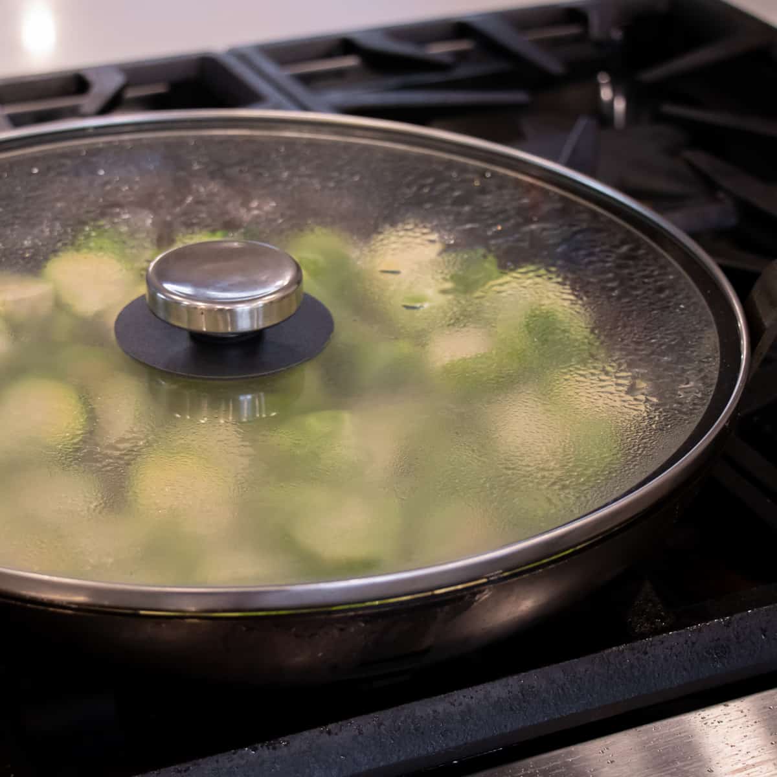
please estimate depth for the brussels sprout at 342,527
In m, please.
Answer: 0.485 m.
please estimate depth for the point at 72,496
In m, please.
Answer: 0.493 m.
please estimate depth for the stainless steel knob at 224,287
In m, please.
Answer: 0.543 m.
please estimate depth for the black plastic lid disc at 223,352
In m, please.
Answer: 0.553 m.
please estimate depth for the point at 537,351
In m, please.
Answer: 0.566 m.
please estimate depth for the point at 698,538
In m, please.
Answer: 0.625 m.
